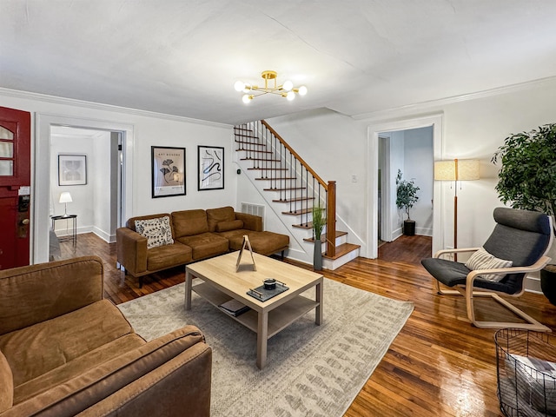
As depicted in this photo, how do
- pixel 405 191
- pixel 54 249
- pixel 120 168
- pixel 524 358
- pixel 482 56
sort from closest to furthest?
pixel 524 358 → pixel 482 56 → pixel 54 249 → pixel 120 168 → pixel 405 191

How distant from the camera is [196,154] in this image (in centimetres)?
481

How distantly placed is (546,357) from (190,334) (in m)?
2.64

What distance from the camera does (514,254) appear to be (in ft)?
8.35

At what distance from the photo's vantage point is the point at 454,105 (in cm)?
356

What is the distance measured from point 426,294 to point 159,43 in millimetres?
3662

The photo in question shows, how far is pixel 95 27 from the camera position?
1797 mm

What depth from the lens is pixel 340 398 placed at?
167cm

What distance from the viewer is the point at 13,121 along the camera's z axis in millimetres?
2840

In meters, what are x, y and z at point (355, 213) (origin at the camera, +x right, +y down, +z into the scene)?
(1.37, 0.08, 4.64)

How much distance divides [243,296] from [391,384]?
1191 millimetres

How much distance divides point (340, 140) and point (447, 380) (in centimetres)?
379

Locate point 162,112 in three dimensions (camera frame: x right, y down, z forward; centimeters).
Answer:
(-183, -151, 416)

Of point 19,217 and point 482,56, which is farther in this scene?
point 19,217

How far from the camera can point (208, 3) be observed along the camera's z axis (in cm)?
155

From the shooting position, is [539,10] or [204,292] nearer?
[539,10]

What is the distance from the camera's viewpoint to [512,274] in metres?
2.46

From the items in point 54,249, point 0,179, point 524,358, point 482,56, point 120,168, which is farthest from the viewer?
point 120,168

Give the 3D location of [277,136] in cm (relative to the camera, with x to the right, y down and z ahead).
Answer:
(-1, -141, 519)

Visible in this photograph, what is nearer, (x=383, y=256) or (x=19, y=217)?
(x=19, y=217)

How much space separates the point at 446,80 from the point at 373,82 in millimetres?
789

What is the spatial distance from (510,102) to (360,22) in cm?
266

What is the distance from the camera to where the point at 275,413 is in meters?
1.55
